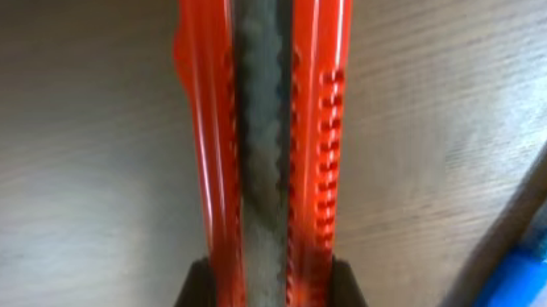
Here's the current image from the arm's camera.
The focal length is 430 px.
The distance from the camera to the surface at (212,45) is 69 mm.
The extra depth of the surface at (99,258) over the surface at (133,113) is 28 mm.
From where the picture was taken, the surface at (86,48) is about 95 mm away.
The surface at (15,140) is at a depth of 110 mm.
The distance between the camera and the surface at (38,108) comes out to 105 mm.
